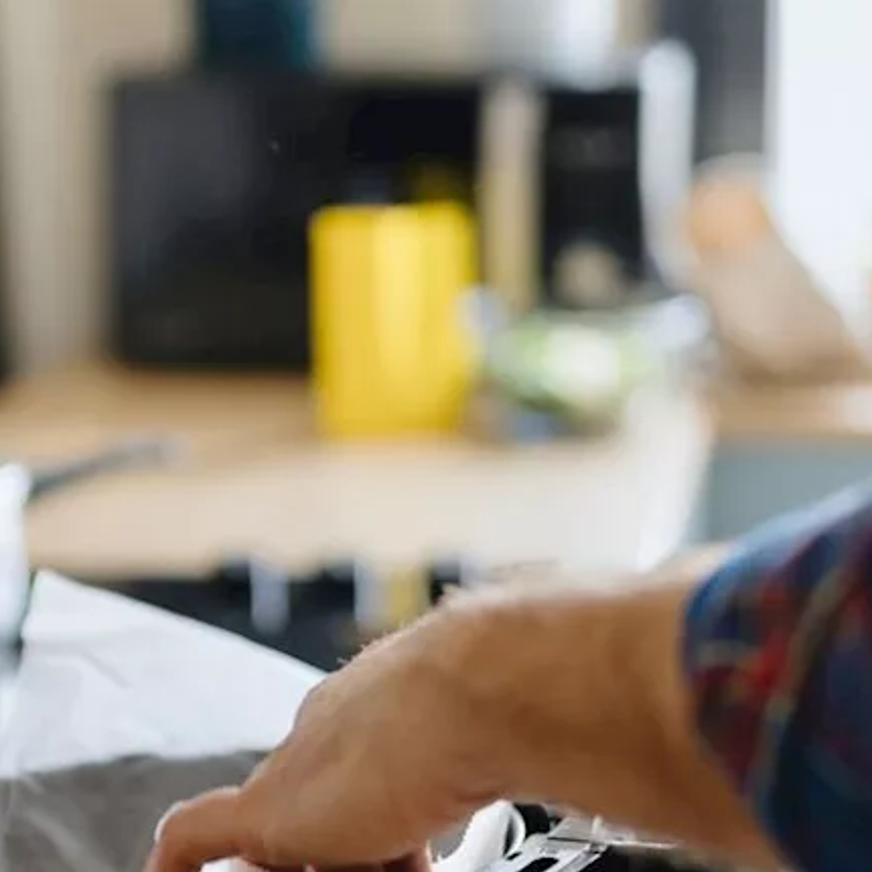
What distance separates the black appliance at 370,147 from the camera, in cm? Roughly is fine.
The depth is 261 cm.

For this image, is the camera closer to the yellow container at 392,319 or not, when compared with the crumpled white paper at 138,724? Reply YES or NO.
NO

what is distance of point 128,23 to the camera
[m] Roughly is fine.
Its depth is about 2.77 m.

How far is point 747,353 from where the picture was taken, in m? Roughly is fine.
The camera is 2.64 m from point 747,353.

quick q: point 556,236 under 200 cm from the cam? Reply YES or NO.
NO

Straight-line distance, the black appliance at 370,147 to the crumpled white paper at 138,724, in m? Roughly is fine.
approx 1.23 m

